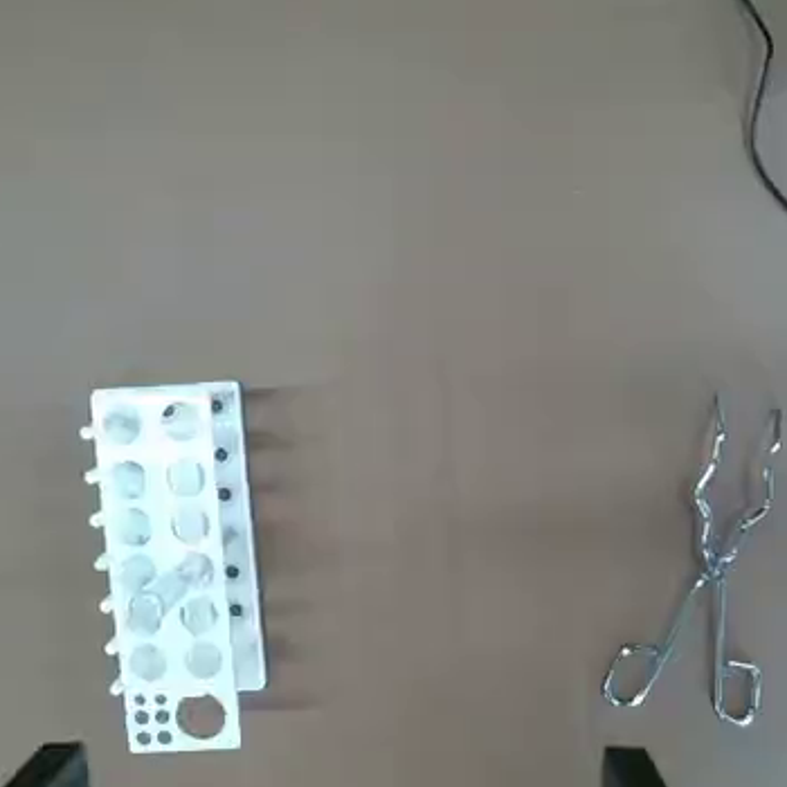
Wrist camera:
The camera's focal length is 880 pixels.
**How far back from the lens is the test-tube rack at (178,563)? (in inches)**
20.5 inches

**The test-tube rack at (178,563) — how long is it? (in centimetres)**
22.5 centimetres

